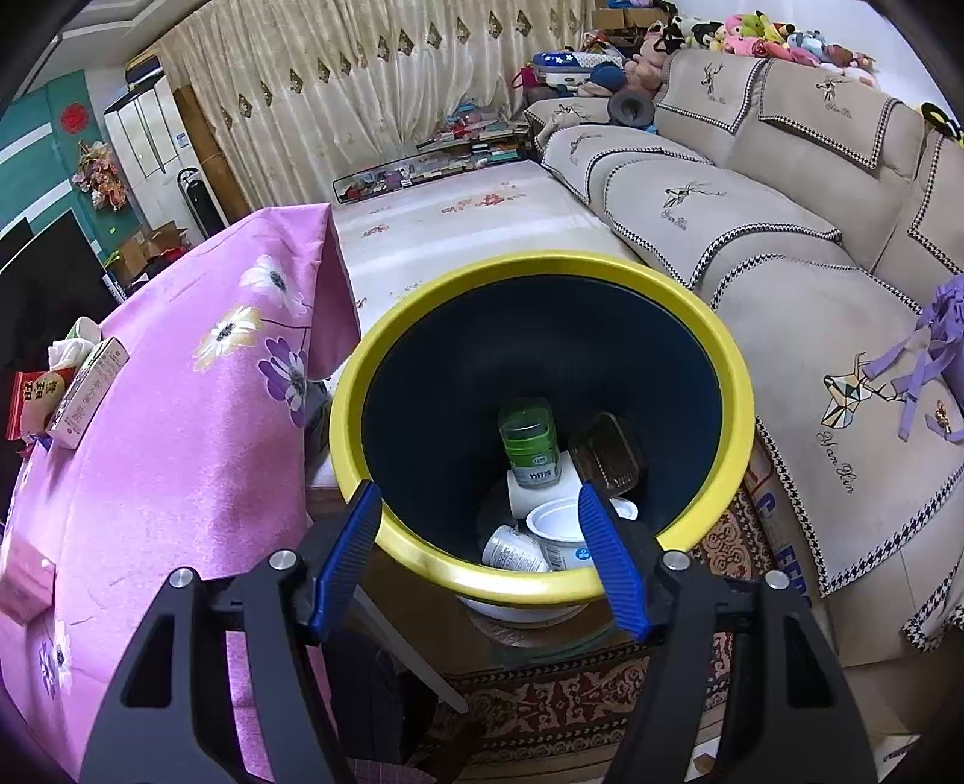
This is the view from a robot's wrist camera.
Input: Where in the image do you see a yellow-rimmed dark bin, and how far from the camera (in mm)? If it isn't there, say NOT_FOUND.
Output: (738,386), 154 mm
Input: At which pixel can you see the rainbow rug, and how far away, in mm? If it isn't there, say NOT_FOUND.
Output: NOT_FOUND
